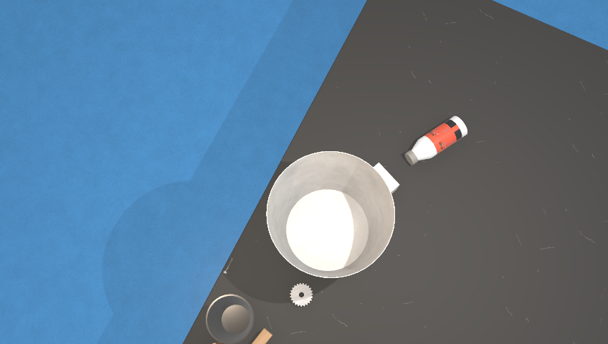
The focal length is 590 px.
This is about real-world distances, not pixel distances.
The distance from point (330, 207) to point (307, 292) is 18 centimeters.
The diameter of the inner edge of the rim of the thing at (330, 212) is 23 centimeters.
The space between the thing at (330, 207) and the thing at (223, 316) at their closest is 11 centimeters.
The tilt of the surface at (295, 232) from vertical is 90 degrees.
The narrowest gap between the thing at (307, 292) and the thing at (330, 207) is 3 centimeters.
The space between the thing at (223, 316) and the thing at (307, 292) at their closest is 9 centimeters.
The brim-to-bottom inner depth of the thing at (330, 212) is 19 centimeters.
